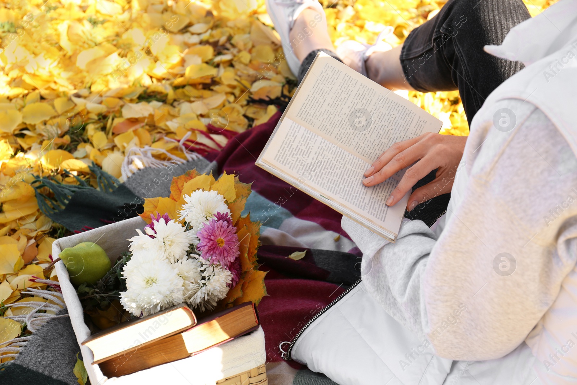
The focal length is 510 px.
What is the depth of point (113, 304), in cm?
72.5
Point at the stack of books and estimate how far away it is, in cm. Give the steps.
Pixel: (167, 337)
Endpoints: (94, 354), (256, 316)
Apparent span = sqrt((256 - 94)^2 + (354 - 316)^2) = 166 px
Real span ≈ 19.7 cm
Depth = focal length * real span / apparent span = 510 * 19.7 / 166 = 60.5 cm
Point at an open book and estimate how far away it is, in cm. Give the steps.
Pixel: (344, 142)
Endpoints: (313, 63), (389, 239)
Apparent span = sqrt((389 - 313)^2 + (239 - 63)^2) = 192 px
Real span ≈ 26.8 cm
Depth = focal length * real span / apparent span = 510 * 26.8 / 192 = 71.2 cm
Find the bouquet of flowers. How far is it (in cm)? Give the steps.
Pixel: (194, 248)
Endpoints: (134, 315), (250, 186)
Apparent span = sqrt((250 - 134)^2 + (315 - 186)^2) = 173 px
Real span ≈ 22.8 cm
Depth = focal length * real span / apparent span = 510 * 22.8 / 173 = 67.2 cm
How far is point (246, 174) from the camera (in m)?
1.044
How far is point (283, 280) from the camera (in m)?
0.865
